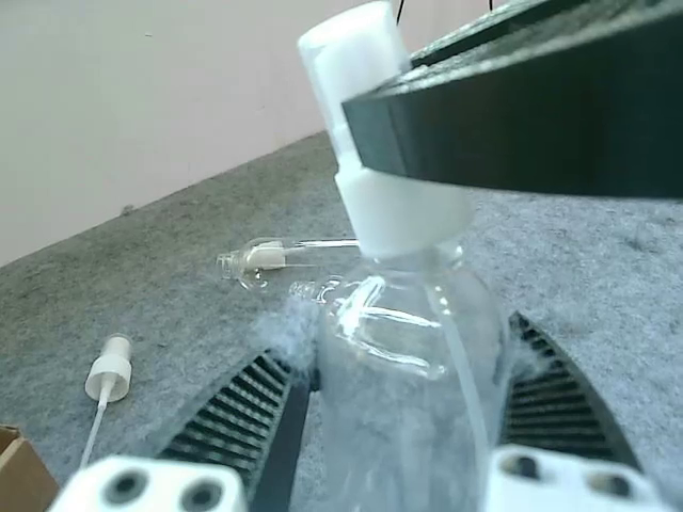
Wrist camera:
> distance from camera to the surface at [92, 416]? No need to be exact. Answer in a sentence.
In this image, the depth of the surface at [92, 416] is roughly 272mm.
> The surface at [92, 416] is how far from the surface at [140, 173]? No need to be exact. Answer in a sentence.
The real-world distance between the surface at [140, 173] and the surface at [92, 416] is approximately 280mm.
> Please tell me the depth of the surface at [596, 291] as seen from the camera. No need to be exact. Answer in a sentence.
In camera coordinates, the surface at [596, 291] has a depth of 321mm.
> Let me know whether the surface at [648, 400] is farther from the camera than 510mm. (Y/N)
N
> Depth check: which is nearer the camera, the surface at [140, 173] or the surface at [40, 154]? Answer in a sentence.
Of the surface at [140, 173] and the surface at [40, 154], nearest the camera position is the surface at [40, 154].
